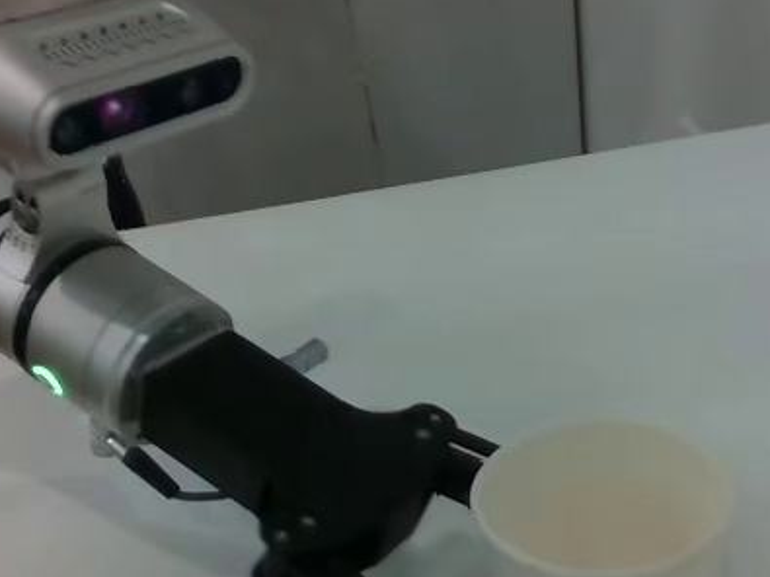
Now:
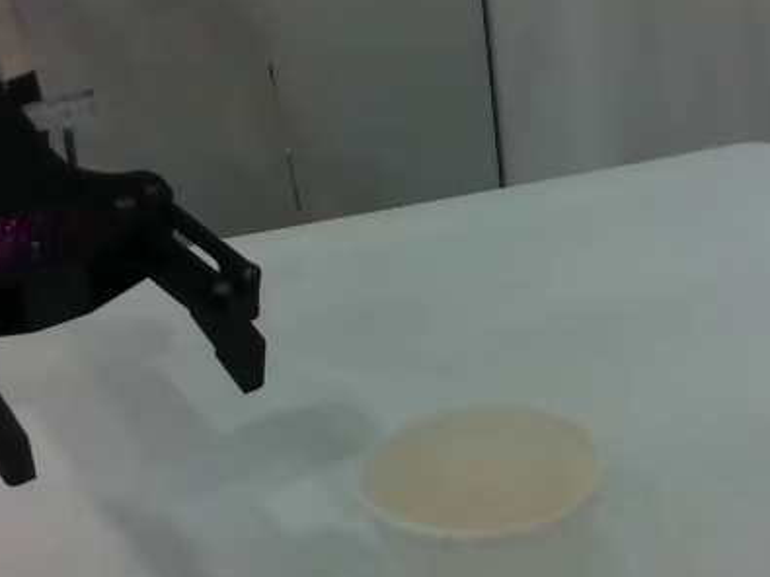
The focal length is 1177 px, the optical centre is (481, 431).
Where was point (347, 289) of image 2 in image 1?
[440, 268]
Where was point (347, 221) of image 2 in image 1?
[438, 192]
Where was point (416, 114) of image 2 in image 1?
[498, 62]
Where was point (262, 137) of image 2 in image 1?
[342, 85]
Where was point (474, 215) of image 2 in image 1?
[568, 188]
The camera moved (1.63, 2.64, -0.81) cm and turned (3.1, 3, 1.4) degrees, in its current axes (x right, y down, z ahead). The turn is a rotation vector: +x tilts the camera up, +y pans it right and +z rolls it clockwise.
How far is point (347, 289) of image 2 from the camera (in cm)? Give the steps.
In image 1: (440, 268)
Lens distortion: small
Corrected for the turn = (440, 268) rotated by (-3.1, -3, -1.4) degrees = (375, 334)
Disparity in y = 334 − 289 = 45 px
Pixels from centre = 334 − 431 = -97 px
Depth = (focal length × move down − pixels from centre × move ahead) / disparity = (1177 × 2.64 − (-97) × (-0.81)) / 45 = (3107.28 − 78.57) / 45 = 3028.71 / 45 = 67.3 cm
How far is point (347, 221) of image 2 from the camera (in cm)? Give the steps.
In image 1: (438, 192)
Lens distortion: small
Corrected for the turn = (438, 192) rotated by (-3.1, -3, -1.4) degrees = (372, 259)
Disparity in y = 259 − 221 = 38 px
Pixels from centre = 259 − 431 = -172 px
Depth = (focal length × move down − pixels from centre × move ahead) / disparity = (1177 × 2.64 − (-172) × (-0.81)) / 38 = (3107.28 − 139.32) / 38 = 2967.96 / 38 = 78.1 cm
